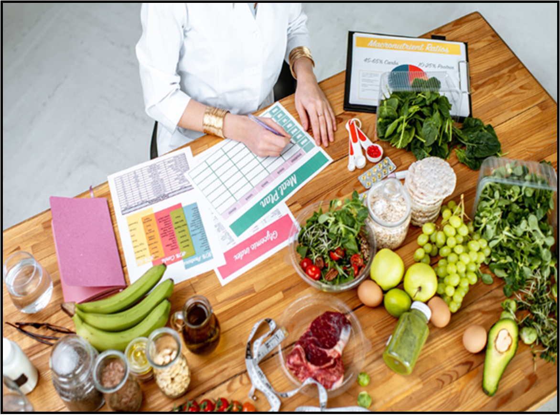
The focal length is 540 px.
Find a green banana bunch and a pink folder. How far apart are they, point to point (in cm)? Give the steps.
Green banana bunch: at (129, 314), depth ≈ 112.1 cm
Pink folder: at (86, 249), depth ≈ 121.3 cm
Gap in the image plane ≈ 17.6 cm
Depth gap = 121.3 − 112.1 = 9.2 cm
Straight-line distance = √(gap in the image plane² + depth gap²) = √(17.6² + 9.2²) = 19.9 cm
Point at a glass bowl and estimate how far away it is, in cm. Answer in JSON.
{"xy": [302, 323], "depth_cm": 114.8}
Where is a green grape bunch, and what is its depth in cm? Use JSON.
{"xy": [454, 253], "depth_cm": 114.6}
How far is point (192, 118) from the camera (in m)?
1.403
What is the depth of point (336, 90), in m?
1.437
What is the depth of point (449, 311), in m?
1.112
